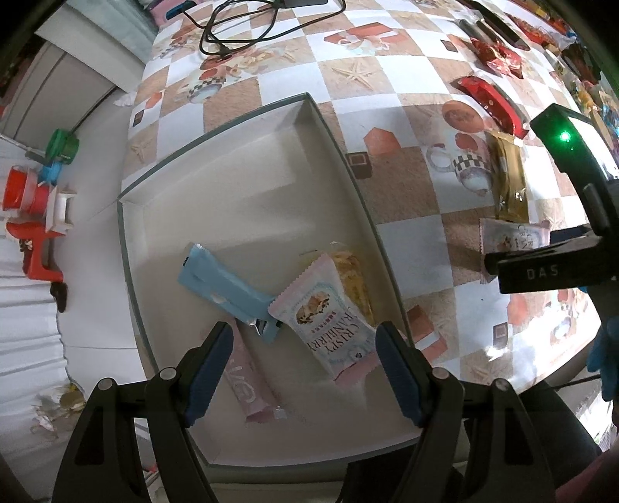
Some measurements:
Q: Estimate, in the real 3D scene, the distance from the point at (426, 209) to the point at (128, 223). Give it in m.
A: ~0.279m
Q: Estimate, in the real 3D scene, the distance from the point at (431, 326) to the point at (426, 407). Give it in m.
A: ~0.134m
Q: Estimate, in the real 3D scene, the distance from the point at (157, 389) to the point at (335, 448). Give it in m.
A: ~0.186m
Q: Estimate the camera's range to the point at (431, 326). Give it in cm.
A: ~17.2cm
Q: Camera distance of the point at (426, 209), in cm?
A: ~17.4cm
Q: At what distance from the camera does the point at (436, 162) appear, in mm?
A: ~172mm
